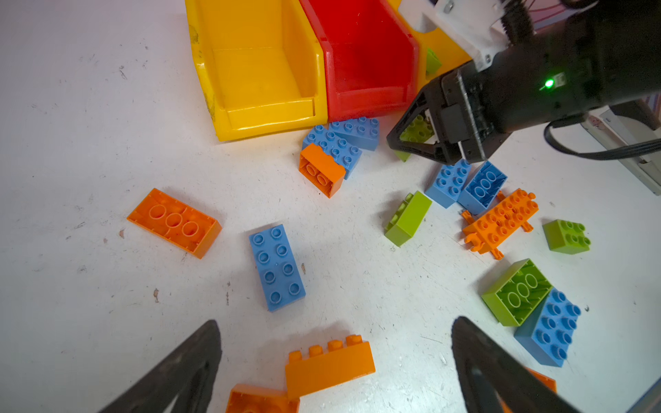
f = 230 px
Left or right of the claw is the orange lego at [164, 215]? left
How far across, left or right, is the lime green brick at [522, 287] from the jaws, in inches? right 7.5
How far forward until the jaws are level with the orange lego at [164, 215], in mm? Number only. 111
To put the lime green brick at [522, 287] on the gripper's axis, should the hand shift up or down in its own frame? down
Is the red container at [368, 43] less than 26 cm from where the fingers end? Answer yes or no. No
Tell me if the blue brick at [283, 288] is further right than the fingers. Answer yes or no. No
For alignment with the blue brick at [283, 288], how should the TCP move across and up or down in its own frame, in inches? left 1.6, then down 2.3
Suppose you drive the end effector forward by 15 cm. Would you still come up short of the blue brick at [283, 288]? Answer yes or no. No
